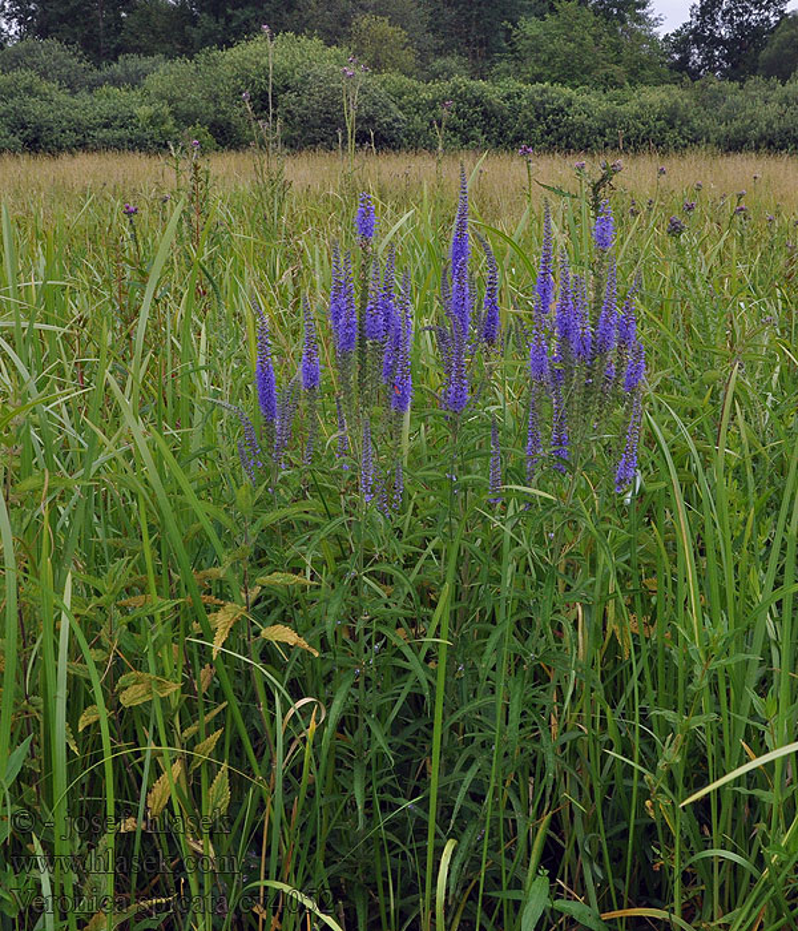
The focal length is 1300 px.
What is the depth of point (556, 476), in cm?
163.0
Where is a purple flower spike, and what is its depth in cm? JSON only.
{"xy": [403, 355], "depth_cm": 153.1}
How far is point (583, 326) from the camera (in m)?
1.508
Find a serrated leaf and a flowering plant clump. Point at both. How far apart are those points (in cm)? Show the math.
Serrated leaf: pixel (283, 579), depth: about 147.8 cm
Flowering plant clump: pixel (467, 347), depth: about 155.6 cm
Offset across the image: about 34.4 cm
Depth offset = 155.6 - 147.8 = 7.8 cm
Distance = sqrt(offset across the image^2 + depth offset^2) = sqrt(34.4^2 + 7.8^2) = 35.3 cm
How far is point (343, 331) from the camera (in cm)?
149.4
